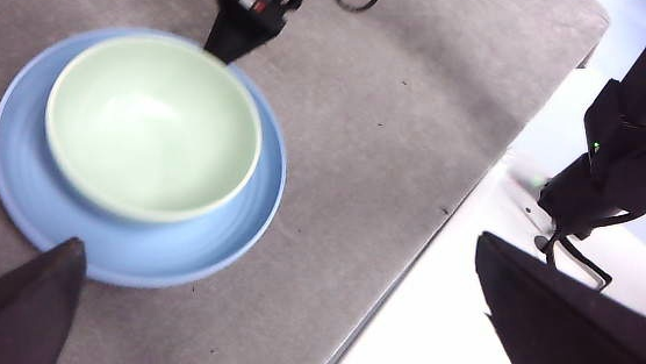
To come in line with the gripper, the blue plate near [130, 255] has to travel across the image to the right.
Sliding the green bowl near [153, 127] over to the blue plate near [130, 255] would move it in the image in this vertical direction: down.
To be horizontally centred in the photo, the green bowl near [153, 127] would need to move right.
